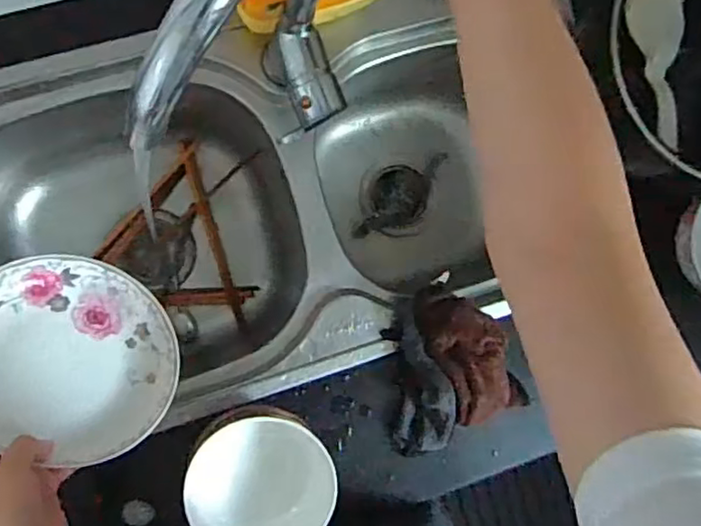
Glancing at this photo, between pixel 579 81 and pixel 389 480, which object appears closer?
pixel 579 81

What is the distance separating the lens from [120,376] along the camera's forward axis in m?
0.50

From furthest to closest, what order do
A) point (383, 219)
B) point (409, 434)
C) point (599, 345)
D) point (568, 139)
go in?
point (383, 219) → point (409, 434) → point (568, 139) → point (599, 345)

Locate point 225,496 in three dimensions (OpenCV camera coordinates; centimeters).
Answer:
(-10.9, 20.4, 53.6)

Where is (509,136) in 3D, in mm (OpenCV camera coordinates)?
(87, -69, 364)

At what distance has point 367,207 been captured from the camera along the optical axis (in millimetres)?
846

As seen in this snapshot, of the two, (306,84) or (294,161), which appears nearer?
(306,84)

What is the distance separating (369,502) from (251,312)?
281 mm

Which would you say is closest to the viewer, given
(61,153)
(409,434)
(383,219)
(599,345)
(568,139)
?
(599,345)

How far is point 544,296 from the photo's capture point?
0.33 m

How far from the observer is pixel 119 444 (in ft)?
1.51

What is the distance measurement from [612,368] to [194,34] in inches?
9.73

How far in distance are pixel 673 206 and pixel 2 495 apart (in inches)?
26.13

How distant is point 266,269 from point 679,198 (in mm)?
468

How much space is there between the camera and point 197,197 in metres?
0.82

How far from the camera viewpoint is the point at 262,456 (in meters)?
0.56

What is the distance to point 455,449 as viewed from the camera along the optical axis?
65.9 centimetres

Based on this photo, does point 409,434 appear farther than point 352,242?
No

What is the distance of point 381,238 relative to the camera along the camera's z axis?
84.0 cm

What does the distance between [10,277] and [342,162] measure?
0.46 m

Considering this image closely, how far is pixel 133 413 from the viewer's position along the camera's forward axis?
0.48 meters

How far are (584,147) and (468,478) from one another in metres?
0.41

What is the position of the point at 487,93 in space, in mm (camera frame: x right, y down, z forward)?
(77, -96, 378)
